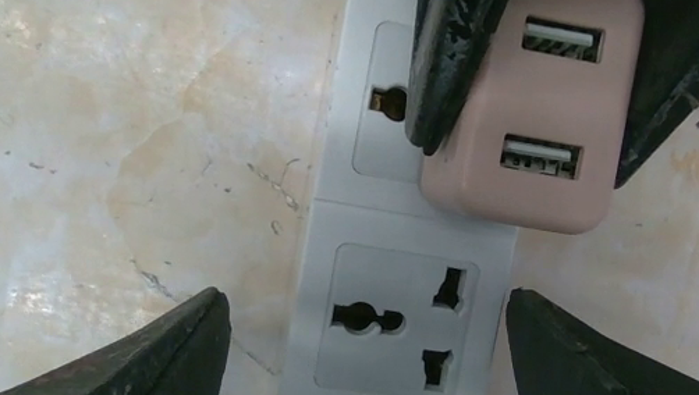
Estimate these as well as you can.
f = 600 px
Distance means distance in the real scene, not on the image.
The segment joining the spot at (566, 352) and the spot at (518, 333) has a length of 3.3 centimeters.
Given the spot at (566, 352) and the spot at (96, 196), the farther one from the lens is the spot at (96, 196).
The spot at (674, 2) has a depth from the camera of 8.1 centimeters.
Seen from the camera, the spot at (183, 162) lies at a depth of 16.0 centimeters.
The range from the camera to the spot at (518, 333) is 13.4 centimeters.
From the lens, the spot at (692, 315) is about 17.6 centimeters away.
